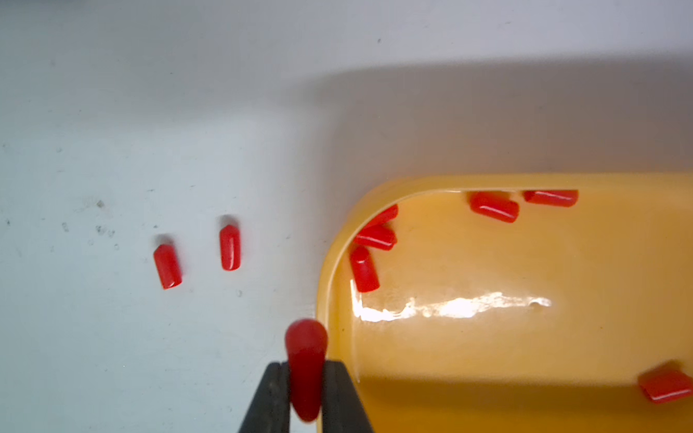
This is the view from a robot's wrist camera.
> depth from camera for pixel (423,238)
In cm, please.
20.5 centimeters
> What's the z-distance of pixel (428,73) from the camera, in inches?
7.3 inches
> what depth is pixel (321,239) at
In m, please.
0.206 meters
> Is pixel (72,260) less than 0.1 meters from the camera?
no
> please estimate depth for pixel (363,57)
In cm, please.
18.1 centimeters
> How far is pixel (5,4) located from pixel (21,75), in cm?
3.6 centimeters
